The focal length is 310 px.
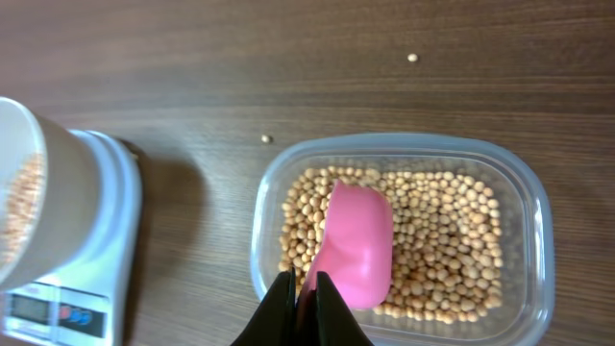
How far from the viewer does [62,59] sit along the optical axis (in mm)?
409

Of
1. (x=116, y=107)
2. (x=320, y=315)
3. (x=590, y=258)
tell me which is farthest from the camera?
(x=116, y=107)

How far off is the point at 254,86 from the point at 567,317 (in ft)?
0.982

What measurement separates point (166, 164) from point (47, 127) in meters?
0.101

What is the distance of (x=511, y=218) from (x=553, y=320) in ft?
0.279

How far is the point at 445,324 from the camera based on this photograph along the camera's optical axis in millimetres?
180

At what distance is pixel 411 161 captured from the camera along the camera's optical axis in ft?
0.640

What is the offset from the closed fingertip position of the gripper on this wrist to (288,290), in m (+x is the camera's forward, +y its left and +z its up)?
(-0.017, 0.004, 0.005)

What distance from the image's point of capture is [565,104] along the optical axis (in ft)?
0.719

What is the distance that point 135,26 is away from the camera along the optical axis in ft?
1.236

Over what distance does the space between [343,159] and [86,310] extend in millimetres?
286

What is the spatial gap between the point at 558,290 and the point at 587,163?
0.087 metres

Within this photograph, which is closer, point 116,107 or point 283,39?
point 283,39

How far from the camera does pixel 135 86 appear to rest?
1.172 feet

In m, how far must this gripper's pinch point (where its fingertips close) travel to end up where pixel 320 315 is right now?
0.028

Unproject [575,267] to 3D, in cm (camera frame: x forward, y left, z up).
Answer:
(20.0, -17.6, -6.2)

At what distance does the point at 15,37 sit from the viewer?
454mm

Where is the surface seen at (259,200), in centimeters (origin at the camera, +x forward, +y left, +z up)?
(19.9, 2.8, -1.8)

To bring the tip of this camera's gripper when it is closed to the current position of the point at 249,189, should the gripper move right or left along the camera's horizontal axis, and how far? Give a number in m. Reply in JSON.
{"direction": "left", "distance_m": 0.050}

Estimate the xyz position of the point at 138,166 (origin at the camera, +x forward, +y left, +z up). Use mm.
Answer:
(332, 177, 6)

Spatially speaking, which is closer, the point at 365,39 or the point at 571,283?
the point at 571,283

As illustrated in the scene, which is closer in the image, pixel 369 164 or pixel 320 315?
pixel 320 315

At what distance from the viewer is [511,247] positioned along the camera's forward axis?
0.565ft

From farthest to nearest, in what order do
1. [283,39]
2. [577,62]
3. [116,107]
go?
[116,107] > [283,39] > [577,62]

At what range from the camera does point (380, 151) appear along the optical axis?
18.9 centimetres

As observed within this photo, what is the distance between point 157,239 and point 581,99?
1.217 feet

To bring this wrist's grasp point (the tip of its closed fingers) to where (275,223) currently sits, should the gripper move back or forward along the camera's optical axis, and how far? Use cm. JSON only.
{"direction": "forward", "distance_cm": 10.5}
